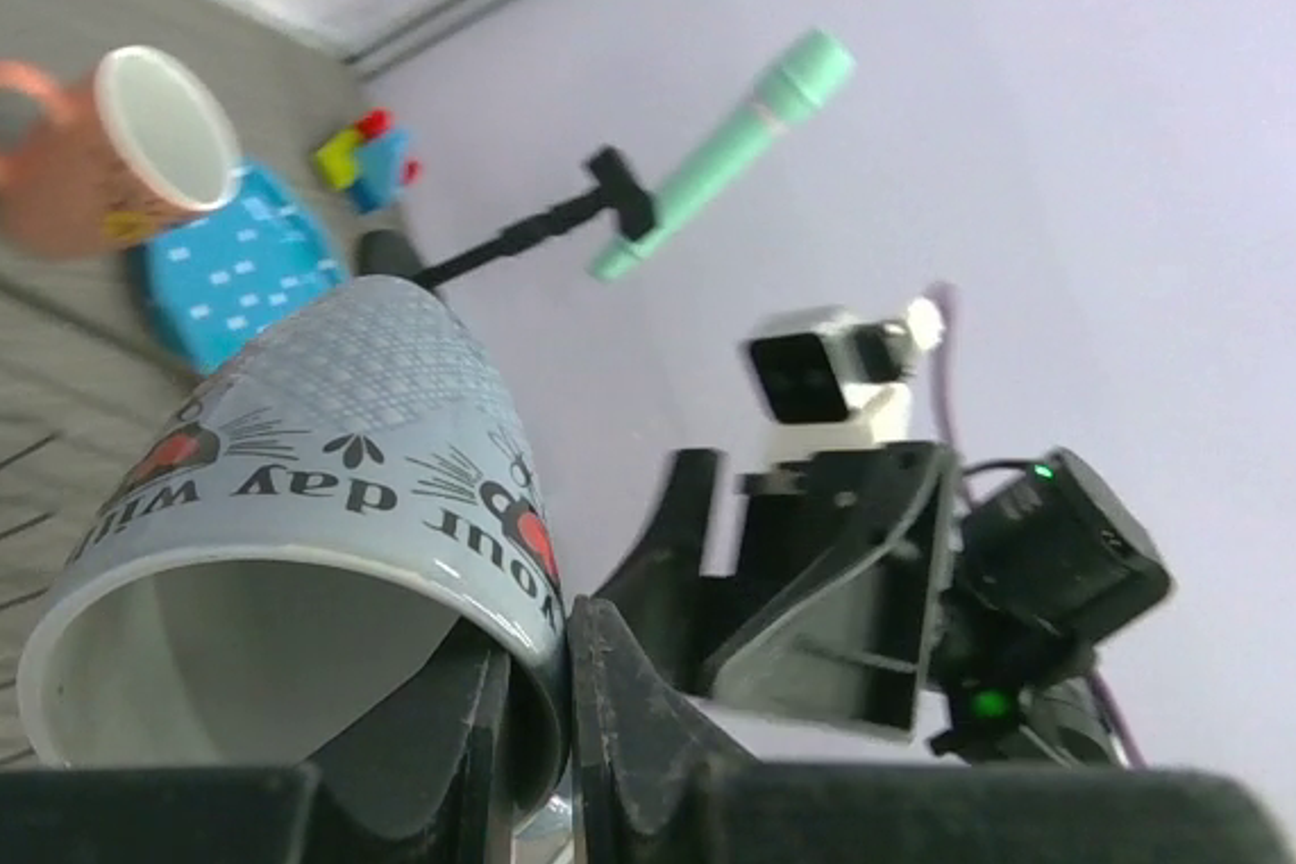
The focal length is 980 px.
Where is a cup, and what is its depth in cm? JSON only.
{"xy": [116, 171], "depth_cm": 44.5}
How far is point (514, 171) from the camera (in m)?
0.90
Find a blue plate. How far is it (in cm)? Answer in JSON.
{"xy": [237, 268], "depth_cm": 63.8}
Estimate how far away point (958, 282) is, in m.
0.77
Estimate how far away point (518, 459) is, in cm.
14.7
